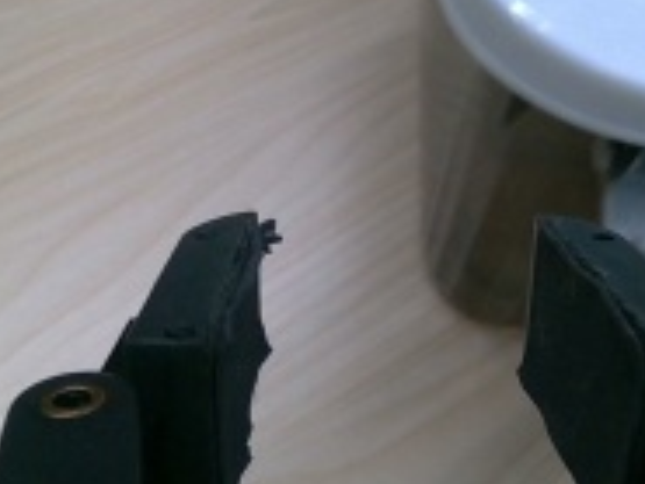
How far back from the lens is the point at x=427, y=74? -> 0.288 metres from the camera.
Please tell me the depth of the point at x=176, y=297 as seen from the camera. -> Around 0.085 metres.
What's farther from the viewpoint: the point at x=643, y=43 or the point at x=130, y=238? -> Looks like the point at x=130, y=238.
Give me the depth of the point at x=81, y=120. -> 0.286 metres or so.
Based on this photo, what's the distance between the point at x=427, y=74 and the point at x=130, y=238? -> That's roughly 0.126 metres.
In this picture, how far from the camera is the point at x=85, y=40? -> It's 0.310 metres away.
